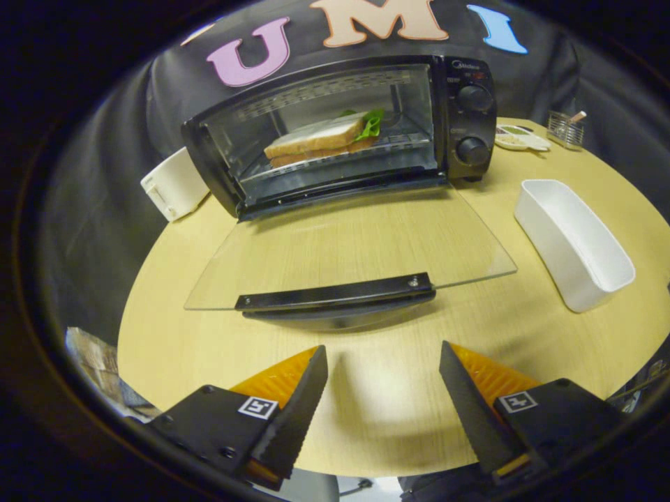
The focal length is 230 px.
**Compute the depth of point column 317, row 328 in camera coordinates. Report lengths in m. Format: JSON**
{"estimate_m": 0.167}

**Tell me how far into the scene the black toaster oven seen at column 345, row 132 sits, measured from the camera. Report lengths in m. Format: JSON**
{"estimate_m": 0.197}

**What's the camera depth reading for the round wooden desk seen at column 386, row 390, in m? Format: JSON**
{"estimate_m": 0.135}

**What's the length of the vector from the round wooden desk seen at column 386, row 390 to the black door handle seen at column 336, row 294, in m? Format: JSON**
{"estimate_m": 0.092}

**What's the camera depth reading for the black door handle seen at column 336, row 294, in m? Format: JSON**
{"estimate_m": 0.145}

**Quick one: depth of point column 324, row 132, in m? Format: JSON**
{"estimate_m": 0.211}

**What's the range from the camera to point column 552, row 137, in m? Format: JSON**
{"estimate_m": 0.291}

